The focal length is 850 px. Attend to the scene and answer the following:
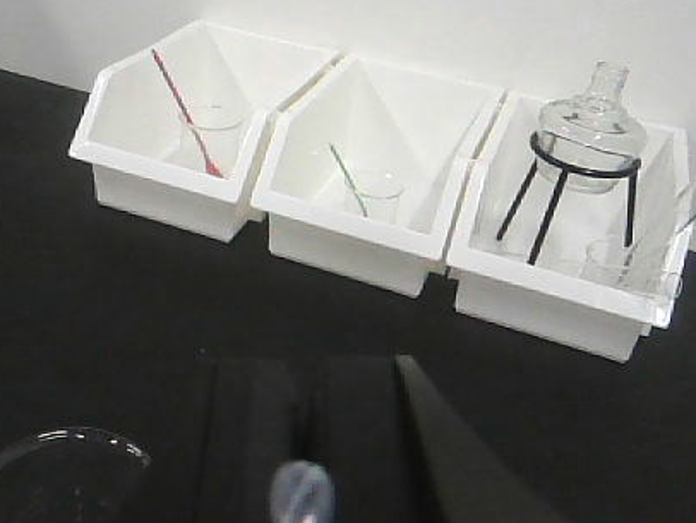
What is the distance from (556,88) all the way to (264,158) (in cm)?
28.1

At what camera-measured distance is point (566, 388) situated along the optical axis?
1.983 feet

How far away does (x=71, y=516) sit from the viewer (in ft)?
1.217

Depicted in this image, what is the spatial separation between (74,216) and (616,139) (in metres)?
0.431

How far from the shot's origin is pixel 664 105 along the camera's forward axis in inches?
29.32

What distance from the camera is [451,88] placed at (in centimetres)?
78.2

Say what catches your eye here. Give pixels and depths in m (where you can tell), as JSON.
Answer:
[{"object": "red pipette", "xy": [179, 100], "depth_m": 0.725}, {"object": "green pipette", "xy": [347, 175], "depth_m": 0.692}, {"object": "transparent chemical", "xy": [45, 513]}]

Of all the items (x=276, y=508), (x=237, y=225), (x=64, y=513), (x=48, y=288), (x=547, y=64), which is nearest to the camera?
(x=276, y=508)

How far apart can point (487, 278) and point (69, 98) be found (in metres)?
0.522

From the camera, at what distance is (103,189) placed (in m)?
0.707

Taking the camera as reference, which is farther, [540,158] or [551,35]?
[551,35]

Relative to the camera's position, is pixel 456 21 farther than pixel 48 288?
Yes

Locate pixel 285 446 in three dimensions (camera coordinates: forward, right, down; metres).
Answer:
(0.097, -0.007, 0.021)

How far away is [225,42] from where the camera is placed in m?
0.824

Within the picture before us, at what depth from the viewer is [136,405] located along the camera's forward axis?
52.3 centimetres

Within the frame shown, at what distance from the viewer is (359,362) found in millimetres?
118

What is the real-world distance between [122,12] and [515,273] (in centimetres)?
51.1

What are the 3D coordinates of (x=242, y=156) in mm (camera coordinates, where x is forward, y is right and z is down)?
(649, -82, -81)
